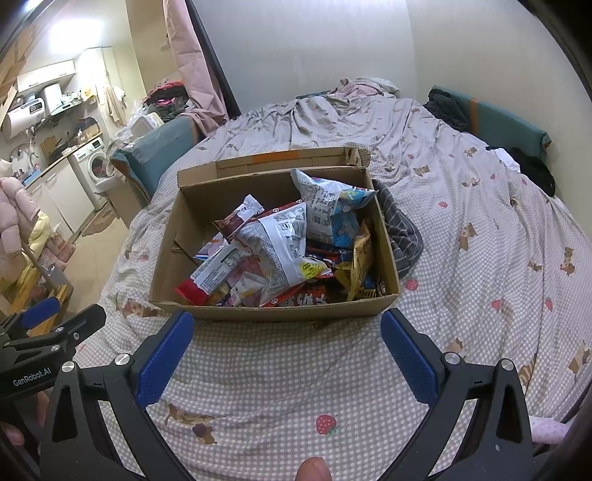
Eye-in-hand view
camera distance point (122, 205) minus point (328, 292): 54.9 centimetres
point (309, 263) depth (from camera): 24.2 centimetres
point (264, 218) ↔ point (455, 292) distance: 28.2 centimetres
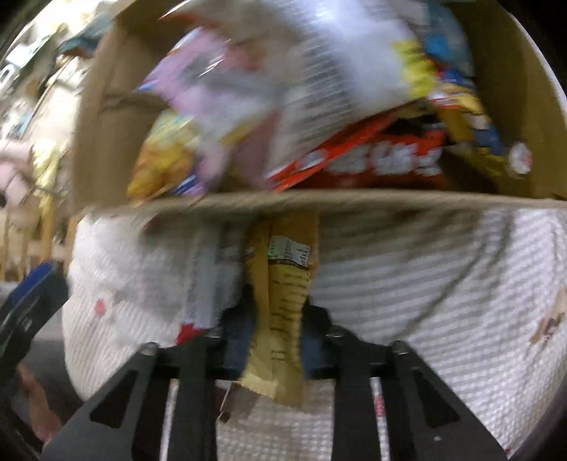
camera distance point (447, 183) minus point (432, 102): 2.3 centimetres
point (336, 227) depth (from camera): 12.4 centimetres
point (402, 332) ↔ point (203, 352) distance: 10.2 centimetres
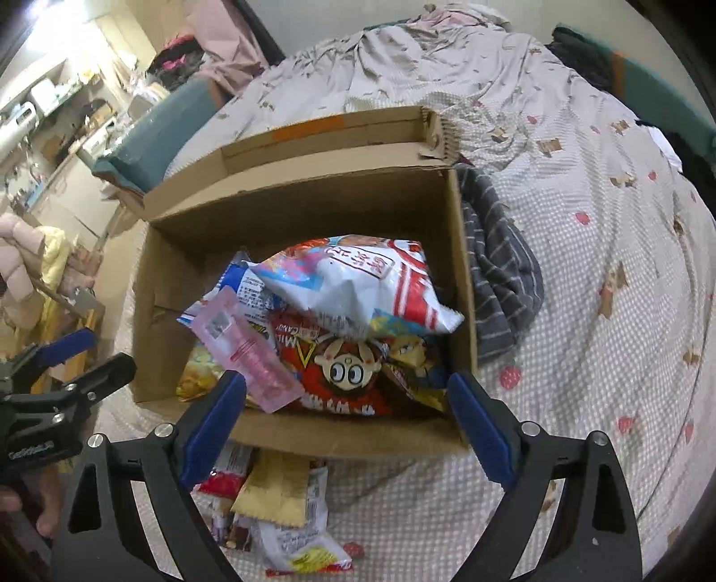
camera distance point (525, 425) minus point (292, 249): -8.7 centimetres
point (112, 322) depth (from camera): 116.4 centimetres
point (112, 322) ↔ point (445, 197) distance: 175.0 centimetres
